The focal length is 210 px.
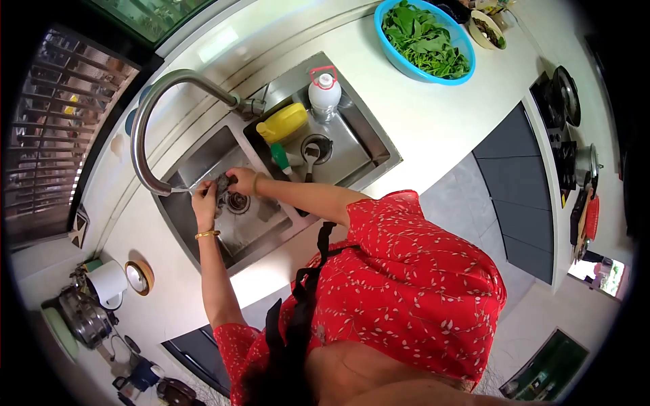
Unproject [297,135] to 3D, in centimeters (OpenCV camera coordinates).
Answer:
(-9.3, -20.1, 73.9)

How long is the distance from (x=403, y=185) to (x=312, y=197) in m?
0.322

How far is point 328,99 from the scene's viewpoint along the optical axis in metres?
0.511

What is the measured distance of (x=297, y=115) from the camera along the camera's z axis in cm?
54.2

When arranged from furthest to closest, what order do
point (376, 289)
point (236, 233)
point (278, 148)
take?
point (236, 233), point (278, 148), point (376, 289)

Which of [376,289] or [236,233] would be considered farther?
[236,233]

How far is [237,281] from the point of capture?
0.574m

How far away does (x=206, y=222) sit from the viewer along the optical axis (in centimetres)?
38.2

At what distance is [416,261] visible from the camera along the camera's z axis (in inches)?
6.52

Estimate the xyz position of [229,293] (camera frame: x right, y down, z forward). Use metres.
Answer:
(-0.181, 0.198, 0.340)

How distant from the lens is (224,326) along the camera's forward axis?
0.270m

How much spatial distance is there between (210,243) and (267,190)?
16.6 cm

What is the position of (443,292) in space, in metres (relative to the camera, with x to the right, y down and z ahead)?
(0.089, 0.075, 0.122)

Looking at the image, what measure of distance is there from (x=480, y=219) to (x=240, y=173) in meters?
1.780

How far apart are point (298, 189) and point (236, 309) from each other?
0.267m

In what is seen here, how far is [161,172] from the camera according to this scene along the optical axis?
535 millimetres

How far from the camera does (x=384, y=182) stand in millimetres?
566

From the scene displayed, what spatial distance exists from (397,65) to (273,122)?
1.289 ft

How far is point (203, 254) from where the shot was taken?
1.165 feet

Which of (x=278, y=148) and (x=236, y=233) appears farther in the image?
(x=236, y=233)

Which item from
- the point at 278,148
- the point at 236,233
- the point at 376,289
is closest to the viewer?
the point at 376,289

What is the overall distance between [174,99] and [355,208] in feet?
1.749
